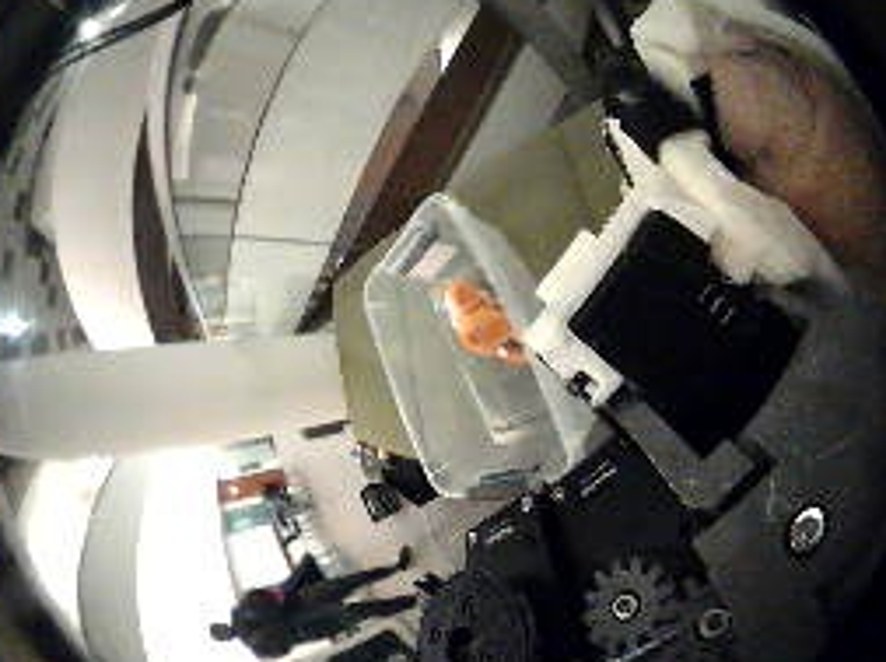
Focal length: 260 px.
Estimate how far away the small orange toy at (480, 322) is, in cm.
47.0
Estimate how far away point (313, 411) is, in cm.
127.9
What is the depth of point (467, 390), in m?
0.600
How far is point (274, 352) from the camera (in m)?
1.213
